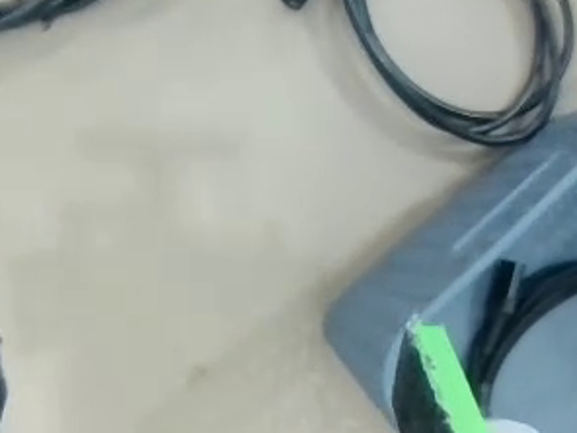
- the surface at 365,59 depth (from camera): 39.1 cm
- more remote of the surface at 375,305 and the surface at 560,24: The surface at 560,24
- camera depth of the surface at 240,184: 37.7 cm
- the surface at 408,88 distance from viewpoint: 38.2 cm
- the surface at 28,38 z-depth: 35.0 cm
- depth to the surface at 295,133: 38.3 cm
